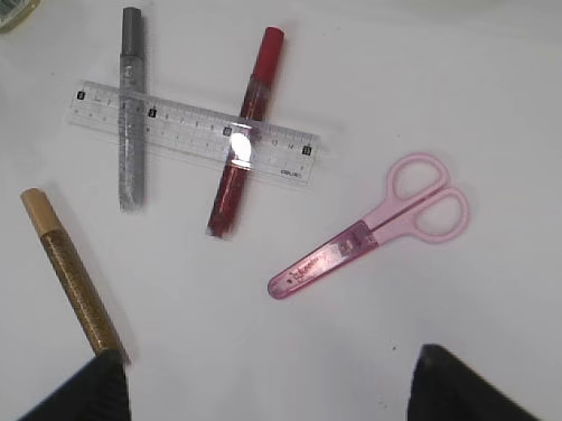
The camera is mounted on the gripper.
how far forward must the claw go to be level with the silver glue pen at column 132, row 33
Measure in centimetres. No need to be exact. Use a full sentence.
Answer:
In the pointing direction, the distance still to close between the jaws and the silver glue pen at column 132, row 33 is 28cm.
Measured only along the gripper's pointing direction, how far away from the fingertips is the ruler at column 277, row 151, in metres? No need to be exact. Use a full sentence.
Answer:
Along where the gripper points, the separation between its tips and the ruler at column 277, row 151 is 0.22m.
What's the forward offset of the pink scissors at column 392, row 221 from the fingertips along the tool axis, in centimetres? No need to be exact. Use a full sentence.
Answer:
The pink scissors at column 392, row 221 lies ahead of the gripper tips, along the gripper axis, by 19cm.
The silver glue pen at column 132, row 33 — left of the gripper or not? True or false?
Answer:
true
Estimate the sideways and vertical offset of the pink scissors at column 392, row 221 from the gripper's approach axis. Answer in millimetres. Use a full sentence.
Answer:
To center the pink scissors at column 392, row 221 on the tool axis, the gripper moves 76mm to the right and 43mm down.
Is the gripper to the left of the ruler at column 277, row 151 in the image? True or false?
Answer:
true
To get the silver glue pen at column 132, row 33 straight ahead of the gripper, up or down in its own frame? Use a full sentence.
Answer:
In the gripper's frame, the vertical direction toward the silver glue pen at column 132, row 33 is up.
